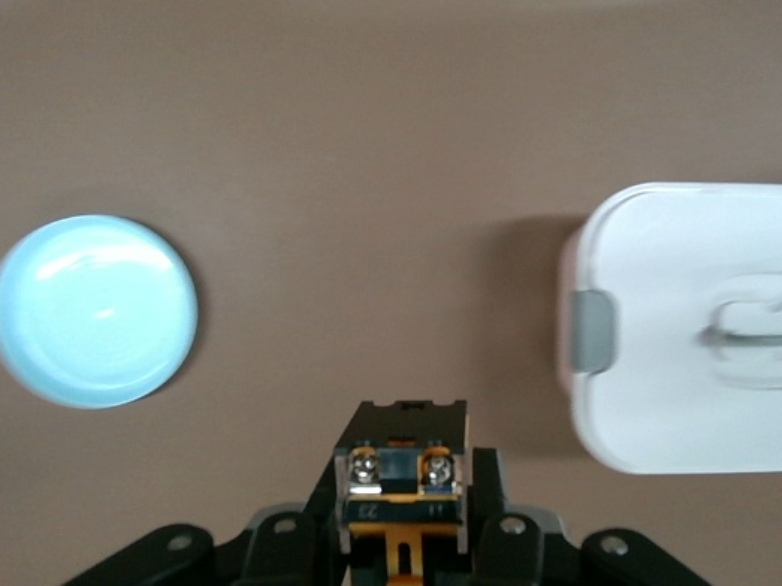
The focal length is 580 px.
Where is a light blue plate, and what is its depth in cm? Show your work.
Position in the image: (91, 298)
Opposite edges: (91, 216), (91, 407)
Size in the image = 407 − 216 = 191 px
Actual size ≈ 18.5 cm
Depth = focal length × actual size ÷ size in the image = 580 × 18.5 ÷ 191 = 56.2 cm
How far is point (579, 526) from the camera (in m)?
0.620
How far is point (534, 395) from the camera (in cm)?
61.0
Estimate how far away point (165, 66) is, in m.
0.561
